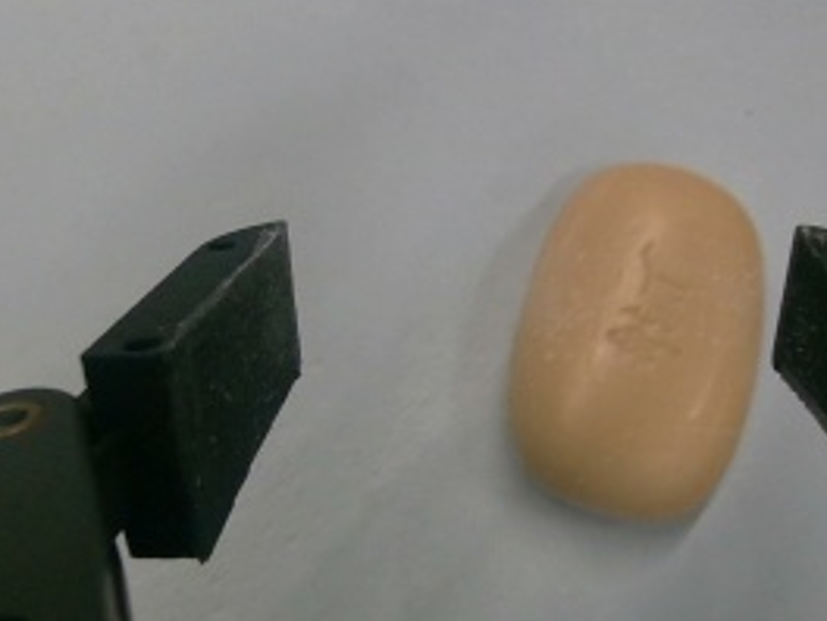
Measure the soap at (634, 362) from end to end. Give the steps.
True span ≈ 8.9 cm
Endpoints: (594, 509), (687, 170)
Span in the image = √((687 − 594)² + (509 − 170)²) = 352 px
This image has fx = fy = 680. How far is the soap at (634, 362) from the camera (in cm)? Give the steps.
Distance from the camera = focal length × true span / span in the image = 680 × 8.9 / 352 = 17.2 cm
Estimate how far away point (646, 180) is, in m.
0.18
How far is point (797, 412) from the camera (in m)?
0.18
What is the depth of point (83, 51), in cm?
21.7
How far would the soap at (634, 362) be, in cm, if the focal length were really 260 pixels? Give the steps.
Distance from the camera = focal length × true span / span in the image = 260 × 8.9 / 352 = 6.6 cm
